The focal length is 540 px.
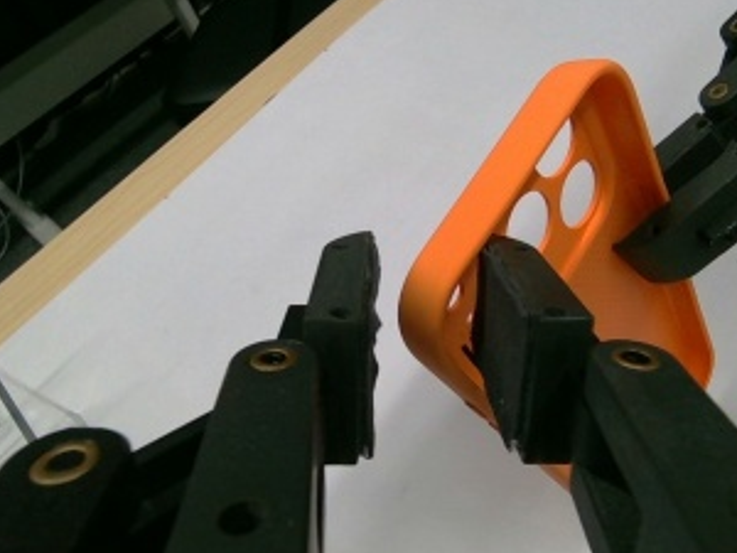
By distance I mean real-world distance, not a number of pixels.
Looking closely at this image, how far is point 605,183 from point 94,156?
1.960m

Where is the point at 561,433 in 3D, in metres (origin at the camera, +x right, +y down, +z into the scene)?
(0.029, 0.024, 0.079)

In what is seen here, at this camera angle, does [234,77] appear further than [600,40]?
Yes

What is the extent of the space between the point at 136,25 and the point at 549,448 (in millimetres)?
1875

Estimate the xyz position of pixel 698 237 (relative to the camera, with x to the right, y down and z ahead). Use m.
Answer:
(0.087, -0.010, 0.135)

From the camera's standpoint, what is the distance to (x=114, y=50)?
5.285 ft

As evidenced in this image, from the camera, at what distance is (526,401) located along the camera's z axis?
0.257 ft

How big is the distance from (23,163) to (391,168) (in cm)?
169.0

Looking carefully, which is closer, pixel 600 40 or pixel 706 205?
pixel 706 205

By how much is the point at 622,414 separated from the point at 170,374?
305mm

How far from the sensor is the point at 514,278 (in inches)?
3.38

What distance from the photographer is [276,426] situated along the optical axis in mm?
61

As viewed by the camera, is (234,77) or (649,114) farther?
(234,77)

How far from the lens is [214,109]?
537mm

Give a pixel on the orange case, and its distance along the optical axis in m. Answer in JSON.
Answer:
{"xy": [620, 291], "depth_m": 0.152}

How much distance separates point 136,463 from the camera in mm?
63

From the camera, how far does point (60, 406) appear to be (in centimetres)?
32.2

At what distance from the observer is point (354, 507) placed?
24.6 centimetres
